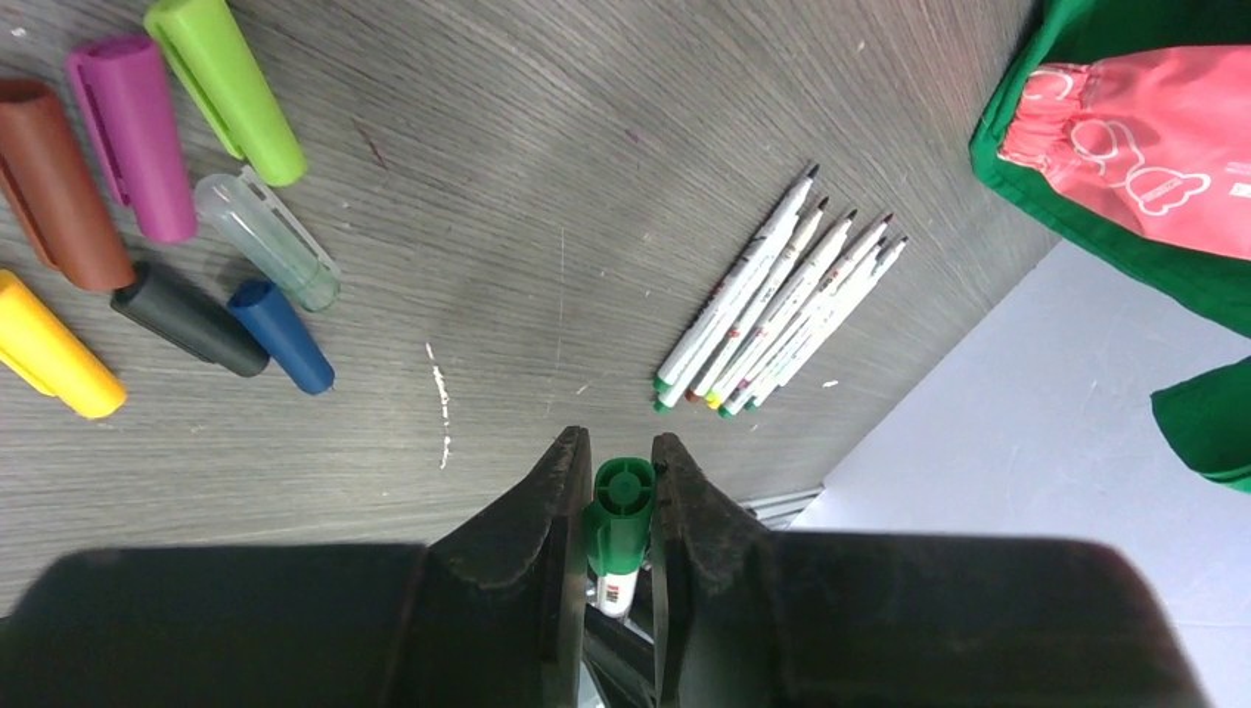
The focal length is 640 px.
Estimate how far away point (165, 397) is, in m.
0.175
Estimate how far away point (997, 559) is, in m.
0.033
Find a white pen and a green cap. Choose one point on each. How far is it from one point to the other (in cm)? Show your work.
White pen: at (744, 266), depth ≈ 30.3 cm
Green cap: at (614, 516), depth ≈ 11.5 cm
Offset in the image plane ≈ 9.3 cm
Depth offset = 30.3 - 11.5 = 18.8 cm
Distance = √(offset in the image plane² + depth offset²) = √(9.3² + 18.8²) = 21.0 cm
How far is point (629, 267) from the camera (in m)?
0.260
